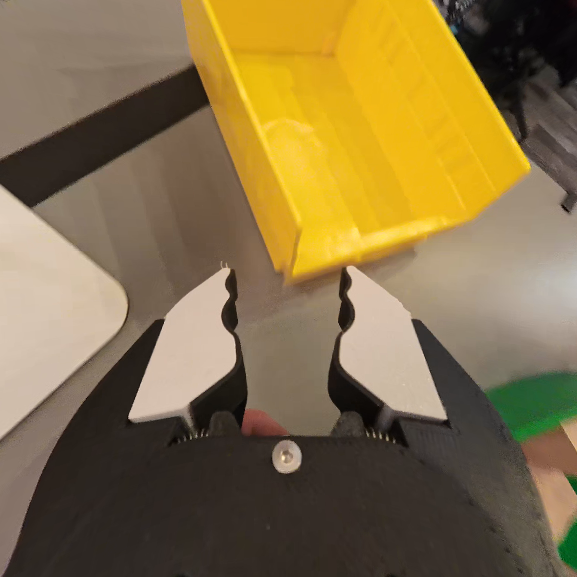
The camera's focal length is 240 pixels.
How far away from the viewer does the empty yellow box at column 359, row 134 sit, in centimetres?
about 29.5 centimeters
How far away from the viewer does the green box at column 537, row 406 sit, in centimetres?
about 17.8 centimeters
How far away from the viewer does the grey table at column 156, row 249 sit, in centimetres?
about 20.4 centimeters
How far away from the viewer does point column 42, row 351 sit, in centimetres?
about 16.5 centimeters
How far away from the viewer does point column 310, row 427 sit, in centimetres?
about 20.0 centimeters
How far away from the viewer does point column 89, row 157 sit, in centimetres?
about 20.9 centimeters
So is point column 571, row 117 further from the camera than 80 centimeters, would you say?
yes
